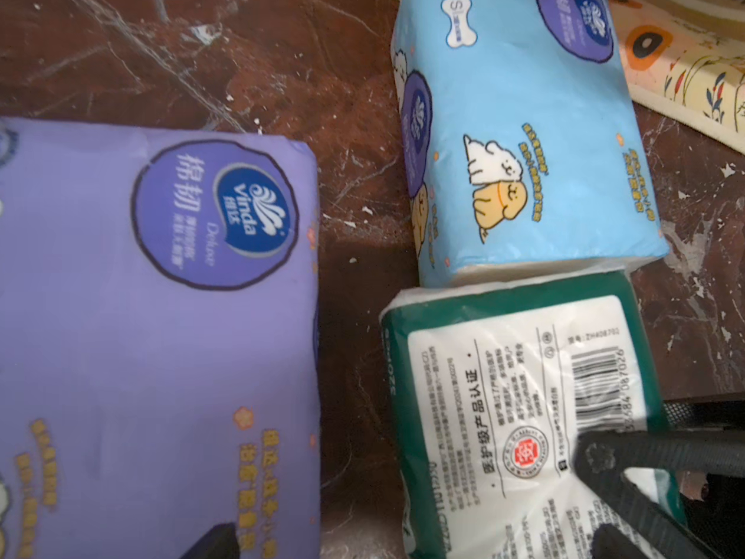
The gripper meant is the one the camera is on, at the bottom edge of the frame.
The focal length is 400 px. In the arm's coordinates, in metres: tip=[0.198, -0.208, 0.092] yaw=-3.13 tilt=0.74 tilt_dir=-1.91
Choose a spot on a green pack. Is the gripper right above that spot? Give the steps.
Green pack: pixel (521, 365)
Going straight down, the gripper lands at: (361, 488)
Gap right in the image: about 0.043 m
Gap up in the image: about 0.045 m
Image right, in the arm's axes = (cos(yaw), sin(yaw)) = (cos(-3.13), sin(-3.13)) = (-1.000, -0.012)
Image up, in the arm's axes = (-sin(yaw), cos(yaw)) = (0.012, -1.000)
Move = gap right * image right + gap up * image up = 0.043 * (-1.000, -0.012) + 0.045 * (0.012, -1.000) = (-0.042, -0.046) m
New position = tip + move = (0.198, -0.208) + (-0.042, -0.046) = (0.156, -0.254) m
Distance to move = sqrt((-0.042)^2 + (-0.046)^2) = 0.062 m
Lined up (within 0.02 m)? 0.062 >= 0.02, so no
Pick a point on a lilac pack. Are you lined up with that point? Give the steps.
Lilac pack: pixel (120, 417)
Going straight down, the gripper lands at: (361, 488)
Gap right in the image: about -0.073 m
Gap up in the image: about 0.029 m
Image right, in the arm's axes = (cos(yaw), sin(yaw)) = (cos(-3.13), sin(-3.13)) = (-1.000, -0.012)
Image up, in the arm's axes = (-sin(yaw), cos(yaw)) = (0.012, -1.000)
Move = gap right * image right + gap up * image up = -0.073 * (-1.000, -0.012) + 0.029 * (0.012, -1.000) = (0.073, -0.028) m
New position = tip + move = (0.198, -0.208) + (0.073, -0.028) = (0.271, -0.236) m
Distance to move = sqrt(0.073^2 + (-0.028)^2) = 0.078 m
Lined up (within 0.02 m)? 0.078 >= 0.02, so no
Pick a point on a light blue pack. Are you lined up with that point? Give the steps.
Light blue pack: pixel (521, 136)
Going straight down, the gripper lands at: (361, 488)
Gap right in the image: about 0.048 m
Gap up in the image: about 0.128 m
Image right, in the arm's axes = (cos(yaw), sin(yaw)) = (cos(-3.13), sin(-3.13)) = (-1.000, -0.012)
Image up, in the arm's axes = (-sin(yaw), cos(yaw)) = (0.012, -1.000)
Move = gap right * image right + gap up * image up = 0.048 * (-1.000, -0.012) + 0.128 * (0.012, -1.000) = (-0.046, -0.129) m
New position = tip + move = (0.198, -0.208) + (-0.046, -0.129) = (0.152, -0.337) m
Distance to move = sqrt((-0.046)^2 + (-0.129)^2) = 0.137 m
Lined up (within 0.02 m)? 0.137 >= 0.02, so no
